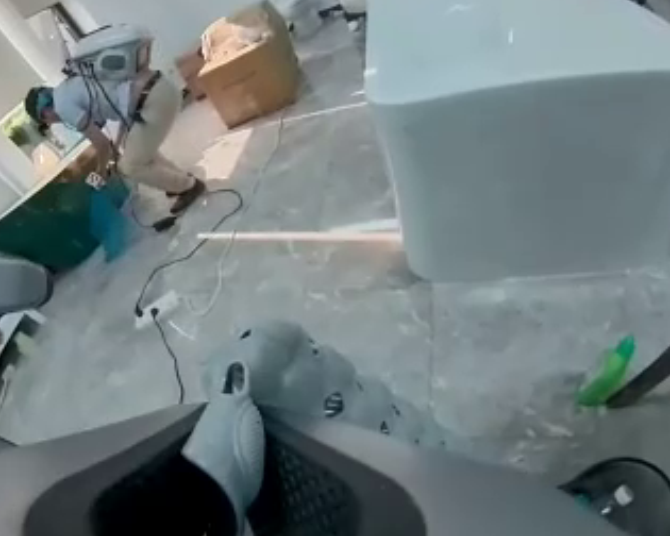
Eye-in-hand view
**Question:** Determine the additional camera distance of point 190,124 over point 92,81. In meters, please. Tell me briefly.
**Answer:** The extra depth of point 190,124 over point 92,81 is 1.57 meters.

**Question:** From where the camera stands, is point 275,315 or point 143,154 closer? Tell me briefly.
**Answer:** Comparing how far point 275,315 and point 143,154 are from the camera, the nearer is point 275,315.

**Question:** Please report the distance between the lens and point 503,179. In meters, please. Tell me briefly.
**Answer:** Measured from the camera, point 503,179 is 0.66 meters away.

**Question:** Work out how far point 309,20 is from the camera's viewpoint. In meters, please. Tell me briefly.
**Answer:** The range from the camera to point 309,20 is 3.22 meters.

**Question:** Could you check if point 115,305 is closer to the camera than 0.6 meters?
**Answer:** No.

